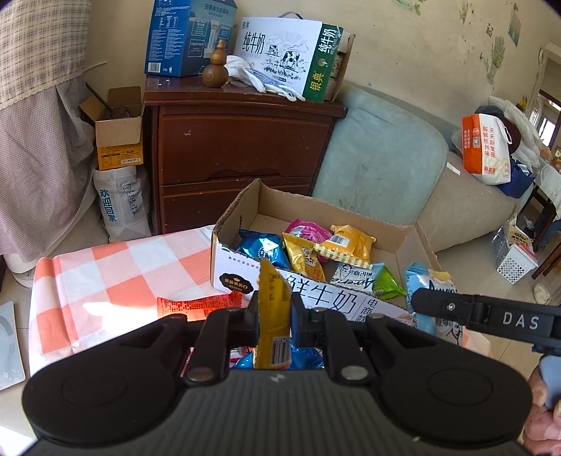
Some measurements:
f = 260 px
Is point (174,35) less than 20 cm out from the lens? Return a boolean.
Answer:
false
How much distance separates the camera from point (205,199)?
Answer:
about 62.7 cm
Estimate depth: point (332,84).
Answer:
about 56.3 cm
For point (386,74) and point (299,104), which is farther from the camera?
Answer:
point (386,74)
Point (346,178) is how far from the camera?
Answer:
about 65.3 cm
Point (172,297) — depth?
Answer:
about 29.5 cm
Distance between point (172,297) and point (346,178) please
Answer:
about 52.3 cm
